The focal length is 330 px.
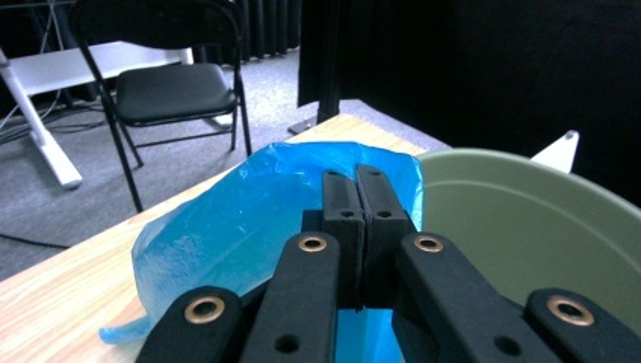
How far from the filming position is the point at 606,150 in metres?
1.064

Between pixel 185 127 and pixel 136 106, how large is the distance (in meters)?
0.730

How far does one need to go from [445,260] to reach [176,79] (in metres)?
1.305

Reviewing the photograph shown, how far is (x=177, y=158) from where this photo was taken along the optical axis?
1538 millimetres

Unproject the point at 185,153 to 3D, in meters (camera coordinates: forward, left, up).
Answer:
(1.570, 0.648, 0.136)

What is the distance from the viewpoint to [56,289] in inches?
14.35

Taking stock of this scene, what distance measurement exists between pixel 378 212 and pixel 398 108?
1578 millimetres

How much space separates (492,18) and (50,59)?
1806 mm

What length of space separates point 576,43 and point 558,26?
0.076 m

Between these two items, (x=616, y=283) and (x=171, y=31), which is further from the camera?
(x=171, y=31)

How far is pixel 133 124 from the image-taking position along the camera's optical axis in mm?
1006

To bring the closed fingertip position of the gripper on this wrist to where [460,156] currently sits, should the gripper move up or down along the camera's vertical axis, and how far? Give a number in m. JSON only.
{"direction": "up", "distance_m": 0.029}

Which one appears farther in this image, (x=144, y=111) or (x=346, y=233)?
(x=144, y=111)

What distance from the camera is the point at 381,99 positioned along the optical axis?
1624mm

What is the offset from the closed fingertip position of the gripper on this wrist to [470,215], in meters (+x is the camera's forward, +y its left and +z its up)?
(0.186, -0.128, -0.023)

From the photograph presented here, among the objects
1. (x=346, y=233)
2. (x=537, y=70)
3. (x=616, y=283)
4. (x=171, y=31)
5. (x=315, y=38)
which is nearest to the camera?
(x=346, y=233)

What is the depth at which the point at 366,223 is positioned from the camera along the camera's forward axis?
83mm

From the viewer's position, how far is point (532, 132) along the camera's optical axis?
119.8 centimetres

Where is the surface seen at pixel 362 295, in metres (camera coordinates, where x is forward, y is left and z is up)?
(0.086, -0.011, -0.030)

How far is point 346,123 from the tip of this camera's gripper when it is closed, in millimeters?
604

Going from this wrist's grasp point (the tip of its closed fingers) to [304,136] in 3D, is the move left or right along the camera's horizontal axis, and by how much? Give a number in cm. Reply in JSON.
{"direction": "left", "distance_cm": 4.1}

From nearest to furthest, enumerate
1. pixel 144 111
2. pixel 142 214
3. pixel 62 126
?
pixel 142 214
pixel 144 111
pixel 62 126

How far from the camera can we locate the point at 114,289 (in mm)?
370

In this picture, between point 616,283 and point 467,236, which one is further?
point 467,236

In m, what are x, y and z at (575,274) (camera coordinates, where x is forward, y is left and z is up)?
(0.263, -0.206, -0.075)

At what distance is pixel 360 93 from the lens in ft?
5.597

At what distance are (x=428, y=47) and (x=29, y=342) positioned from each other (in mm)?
1445
